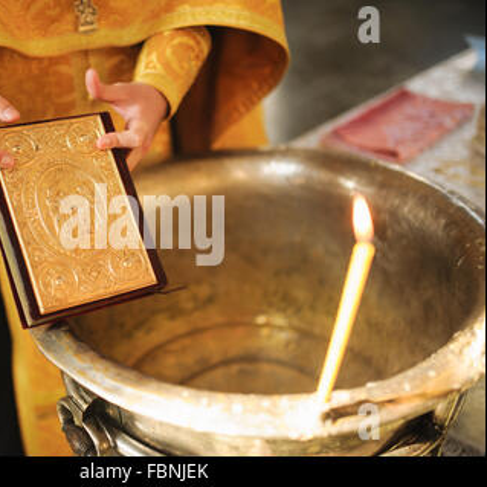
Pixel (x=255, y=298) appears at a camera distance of 44in.
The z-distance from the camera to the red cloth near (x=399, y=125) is 60in.
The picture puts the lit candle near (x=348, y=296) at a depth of 27in.
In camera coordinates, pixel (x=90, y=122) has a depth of 35in.
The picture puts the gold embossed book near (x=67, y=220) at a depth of 34in.
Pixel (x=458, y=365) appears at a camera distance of 30in.
